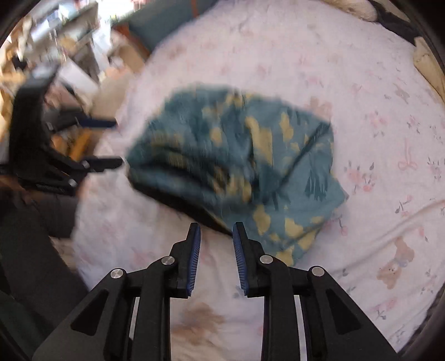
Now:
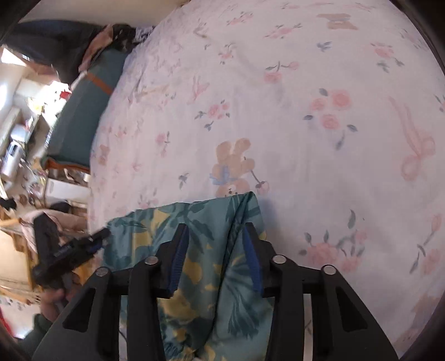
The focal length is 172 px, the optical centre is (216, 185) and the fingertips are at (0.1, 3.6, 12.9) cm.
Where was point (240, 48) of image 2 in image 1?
[343, 62]
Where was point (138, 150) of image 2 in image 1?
[228, 64]
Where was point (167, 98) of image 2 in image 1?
[274, 49]
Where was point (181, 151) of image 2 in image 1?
[280, 83]
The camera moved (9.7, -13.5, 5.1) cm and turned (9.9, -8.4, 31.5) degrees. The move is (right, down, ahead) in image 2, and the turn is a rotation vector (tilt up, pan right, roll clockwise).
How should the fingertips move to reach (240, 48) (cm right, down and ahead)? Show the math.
Match in image 1: (343, 62)
Lens distortion: too large to triangulate
Depth ≈ 18.4 cm
Right of the camera ≈ 3.5 cm
Down from the camera ≈ -19.4 cm
Offset = (right, down, depth) - fingertips = (3.5, -19.4, 18.4) - (0.1, 3.6, 12.9) = (3.4, -23.0, 5.5) cm
Between the fingers? no
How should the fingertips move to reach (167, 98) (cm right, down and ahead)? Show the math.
Match in image 1: (274, 49)
Lens distortion: noticeable, but triangulation still works here
With the camera's turn undone = (274, 49) rotated by (-9.9, 8.4, -31.5) degrees = (227, 73)
Disparity in x = 227 - 167 = 60 px
Pixels from centre = 227 - 216 = 11 px
Depth = (focal length · move right - pixels from centre · move ahead) / disparity = (172 · 9.7 - 11 · 5.1) / 60 = (1668.4 - 56.1) / 60 = 1612.3 / 60 = 26.9 cm
Right of the camera ≈ -8.7 cm
Down from the camera ≈ -15.5 cm
Offset = (right, down, depth) - fingertips = (-8.7, -15.5, 26.9) - (0.1, 3.6, 12.9) = (-8.8, -19.1, 14.0) cm
Between the fingers? no
